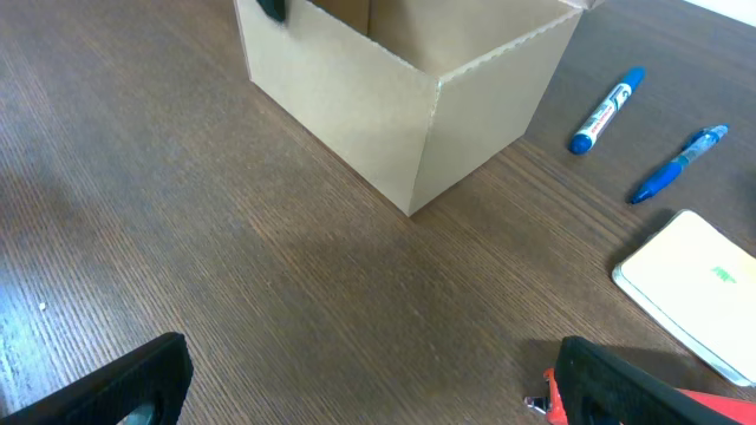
If the camera were rotated 180 degrees about its viewing axis, would the notepad appear to the left of the gripper? -> Yes
Which image half, right or left, should the arm drop a lid in so it shares a side with the notepad? -> Right
